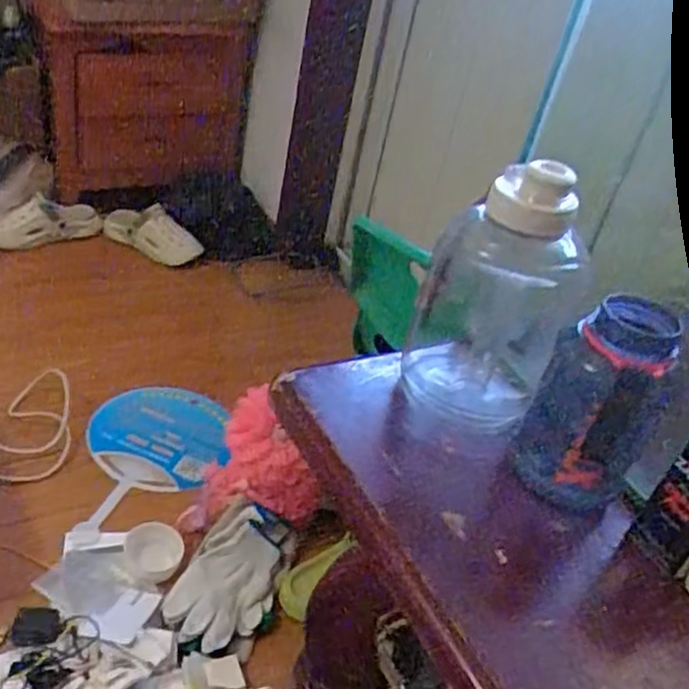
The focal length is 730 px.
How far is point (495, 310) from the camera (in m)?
0.593
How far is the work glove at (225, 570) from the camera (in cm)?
103.8
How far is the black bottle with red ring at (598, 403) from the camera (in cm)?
56.9
